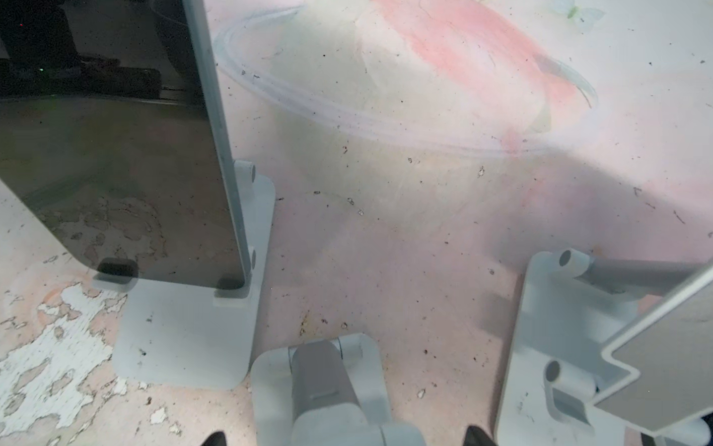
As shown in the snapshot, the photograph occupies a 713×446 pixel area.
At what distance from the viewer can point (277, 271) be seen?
190mm

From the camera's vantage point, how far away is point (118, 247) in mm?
127

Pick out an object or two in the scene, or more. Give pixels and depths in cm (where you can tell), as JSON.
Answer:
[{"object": "phone", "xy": [81, 126], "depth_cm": 8.4}, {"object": "empty stand", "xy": [316, 388]}]

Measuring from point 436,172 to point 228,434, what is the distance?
0.184m

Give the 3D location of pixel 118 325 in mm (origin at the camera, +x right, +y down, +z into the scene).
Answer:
(-126, 51, 170)

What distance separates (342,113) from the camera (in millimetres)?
232

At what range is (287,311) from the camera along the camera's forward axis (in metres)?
0.183

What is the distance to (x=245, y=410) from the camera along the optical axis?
0.164 m

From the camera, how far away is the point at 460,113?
24.4 centimetres

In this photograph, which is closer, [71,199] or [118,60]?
[118,60]

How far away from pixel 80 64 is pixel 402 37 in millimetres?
231

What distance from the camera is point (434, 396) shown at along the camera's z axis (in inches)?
6.98

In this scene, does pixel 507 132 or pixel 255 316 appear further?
pixel 507 132

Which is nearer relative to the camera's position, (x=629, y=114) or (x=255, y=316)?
(x=255, y=316)

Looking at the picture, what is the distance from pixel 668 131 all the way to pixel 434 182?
0.610 feet

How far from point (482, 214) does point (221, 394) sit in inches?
7.08

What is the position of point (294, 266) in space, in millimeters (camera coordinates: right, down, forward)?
(-36, 24, 192)

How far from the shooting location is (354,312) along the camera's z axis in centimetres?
18.8
